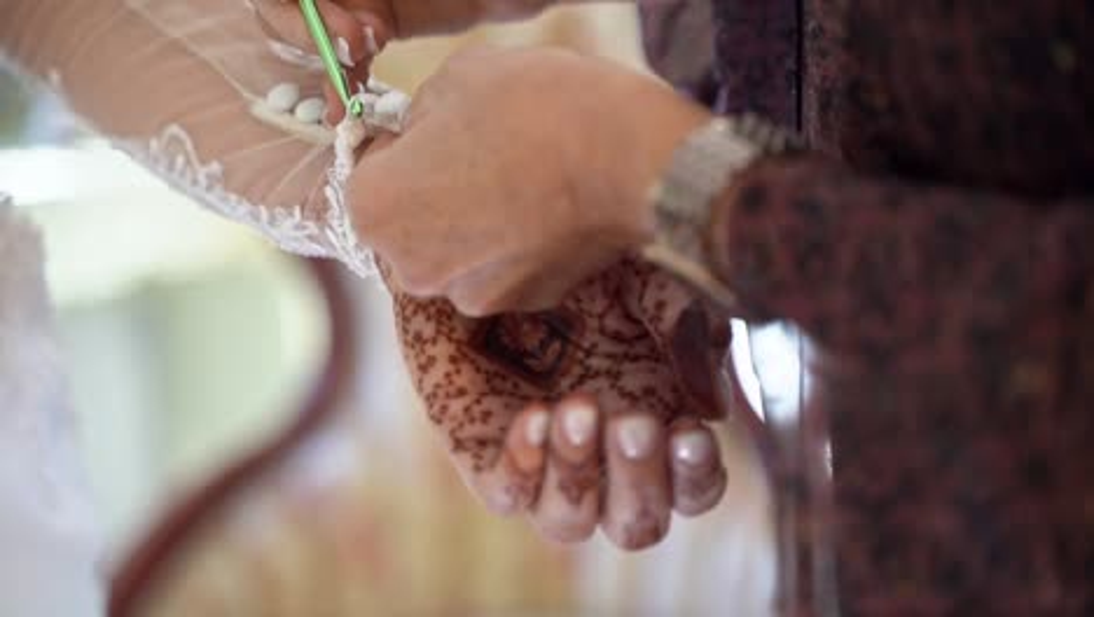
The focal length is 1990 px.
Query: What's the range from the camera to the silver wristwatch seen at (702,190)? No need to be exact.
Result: 56 cm
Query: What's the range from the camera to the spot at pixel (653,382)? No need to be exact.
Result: 68 cm
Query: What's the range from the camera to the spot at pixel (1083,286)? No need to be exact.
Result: 51 cm
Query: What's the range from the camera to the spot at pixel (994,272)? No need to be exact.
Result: 52 cm
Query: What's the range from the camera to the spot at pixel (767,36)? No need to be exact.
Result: 75 cm
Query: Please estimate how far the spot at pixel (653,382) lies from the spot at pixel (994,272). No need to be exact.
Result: 19 cm
